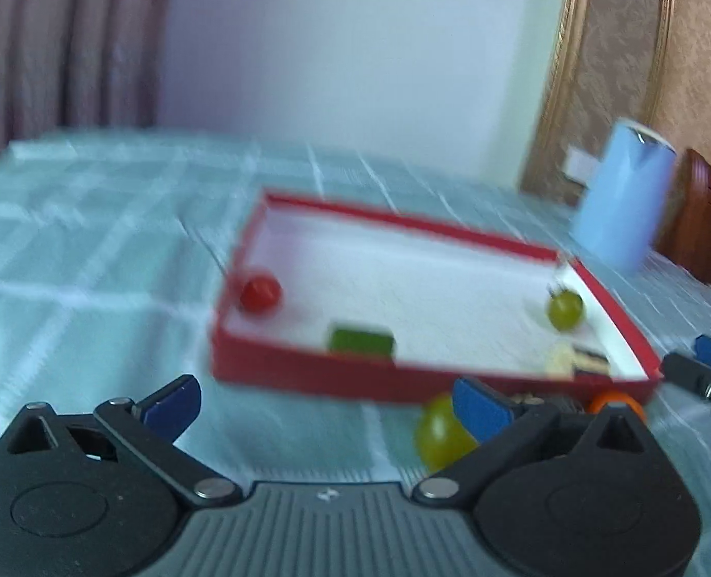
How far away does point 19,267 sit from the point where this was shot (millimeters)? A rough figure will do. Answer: 195 millimeters
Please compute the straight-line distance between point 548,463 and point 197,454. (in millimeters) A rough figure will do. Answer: 133 millimeters
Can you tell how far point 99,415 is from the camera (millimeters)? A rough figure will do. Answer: 78 millimeters
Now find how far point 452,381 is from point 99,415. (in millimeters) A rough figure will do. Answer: 153 millimeters
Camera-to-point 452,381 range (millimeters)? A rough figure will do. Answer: 180 millimeters
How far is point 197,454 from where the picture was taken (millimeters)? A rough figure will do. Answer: 139 millimeters
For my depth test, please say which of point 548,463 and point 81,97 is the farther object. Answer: point 81,97
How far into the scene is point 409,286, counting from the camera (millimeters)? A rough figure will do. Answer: 297 millimeters
